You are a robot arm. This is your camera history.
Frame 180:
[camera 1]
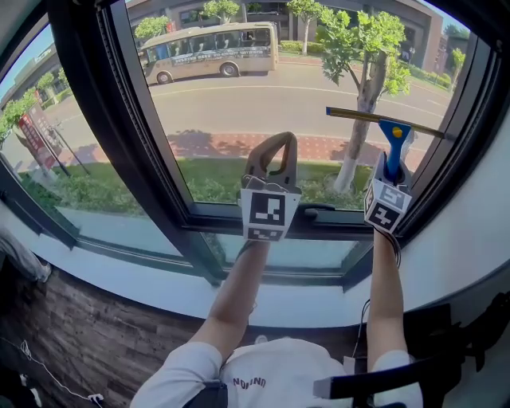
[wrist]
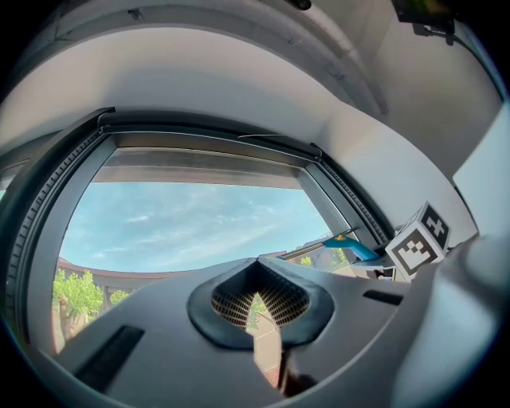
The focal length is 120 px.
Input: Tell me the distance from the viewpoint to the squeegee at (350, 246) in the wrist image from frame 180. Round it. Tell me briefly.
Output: Close to 22 cm.
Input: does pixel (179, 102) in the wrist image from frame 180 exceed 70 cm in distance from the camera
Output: no
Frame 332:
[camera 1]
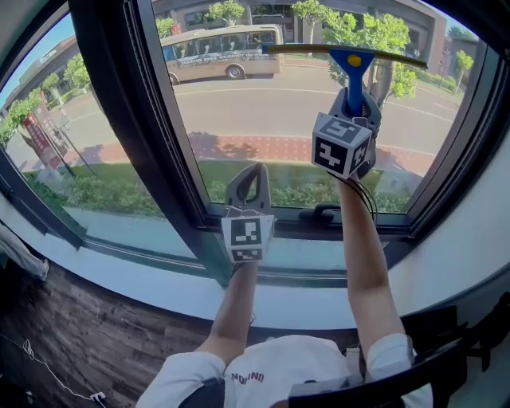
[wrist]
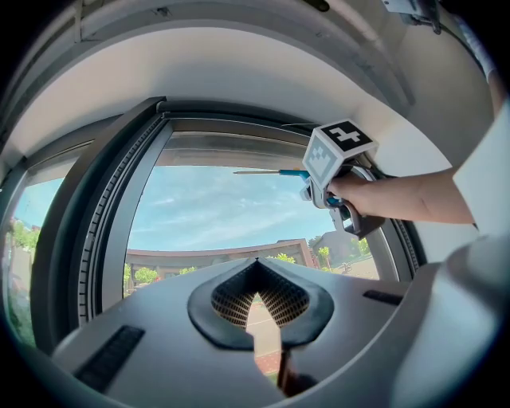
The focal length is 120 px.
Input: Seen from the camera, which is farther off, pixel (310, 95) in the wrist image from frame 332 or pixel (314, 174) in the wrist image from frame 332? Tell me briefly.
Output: The more distant is pixel (310, 95) in the wrist image from frame 332.
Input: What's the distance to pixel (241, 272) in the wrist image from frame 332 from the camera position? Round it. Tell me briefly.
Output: Pixel (241, 272) in the wrist image from frame 332 sits about 8 cm away.
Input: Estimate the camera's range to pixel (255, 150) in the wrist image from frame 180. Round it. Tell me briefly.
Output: Looks like 40 cm.
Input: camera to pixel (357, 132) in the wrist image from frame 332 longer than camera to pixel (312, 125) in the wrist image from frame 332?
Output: no
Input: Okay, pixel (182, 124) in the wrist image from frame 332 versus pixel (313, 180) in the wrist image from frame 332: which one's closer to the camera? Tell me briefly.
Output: Pixel (313, 180) in the wrist image from frame 332 is nearer.
